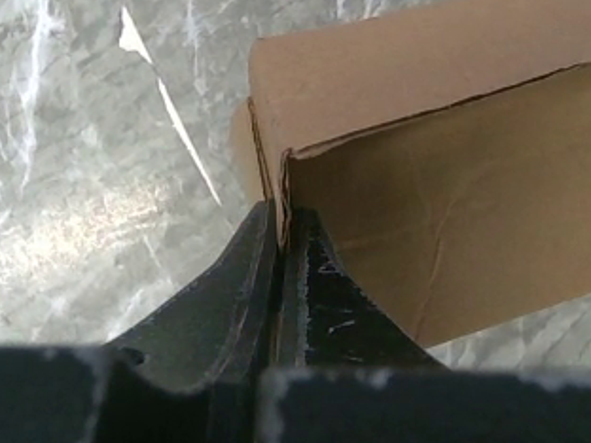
I'd like to know which is nearer the camera: point x=59, y=167 or point x=385, y=59.
A: point x=385, y=59
B: point x=59, y=167
A: point x=385, y=59
Range to point x=112, y=186?
A: 0.335 metres
B: 0.218 metres
A: 0.335 metres
Which is further into the scene, point x=372, y=178 or point x=67, y=324?
A: point x=372, y=178
B: point x=67, y=324
B: point x=67, y=324
Depth reading at point x=177, y=36?
A: 0.335 metres
B: 0.189 metres
A: 0.335 metres
Calculate the distance from point x=385, y=59 to point x=67, y=324.
A: 0.329 metres
B: 0.226 metres
B: 0.226 metres
Please tell me the depth of point x=459, y=356 as seen from the camera.
A: 0.349 metres
B: 0.693 metres
A: 0.349 metres
What distance is there between point x=59, y=167 and point x=459, y=356?
A: 0.049 metres
B: 0.024 metres
C: 0.099 metres
D: 0.201 metres
D: 0.201 metres
